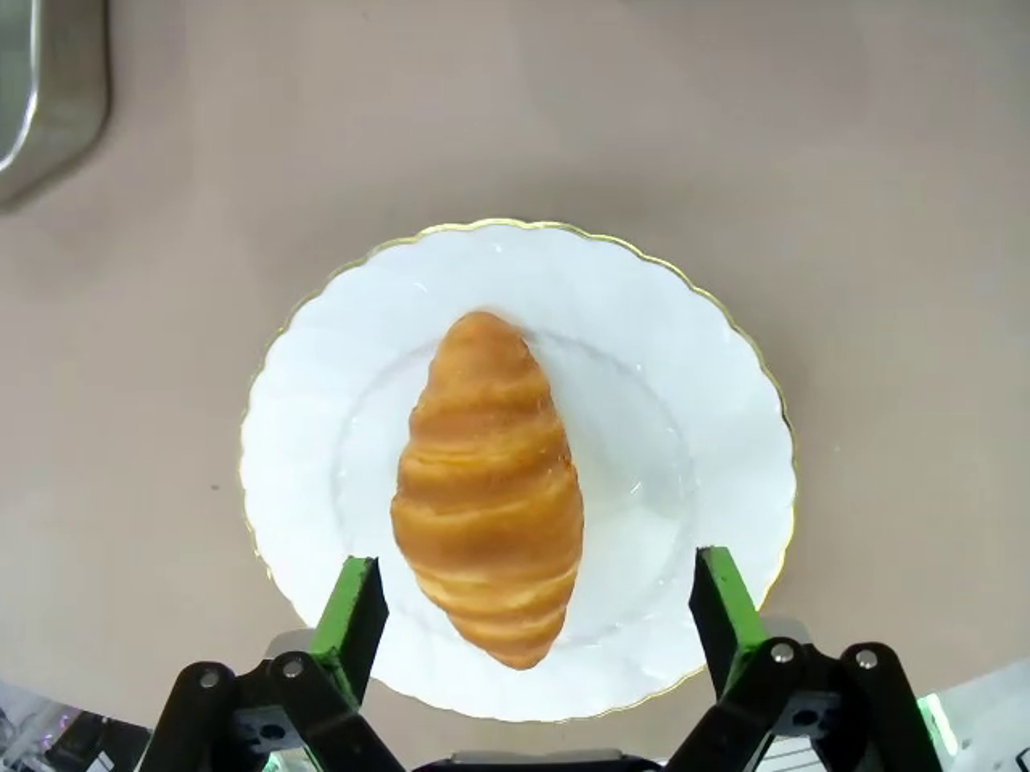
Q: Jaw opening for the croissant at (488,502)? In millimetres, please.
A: 65
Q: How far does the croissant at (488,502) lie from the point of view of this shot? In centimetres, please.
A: 18.4
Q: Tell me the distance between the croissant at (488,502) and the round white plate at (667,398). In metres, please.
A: 0.073
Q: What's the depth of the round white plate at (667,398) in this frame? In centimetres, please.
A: 20.2
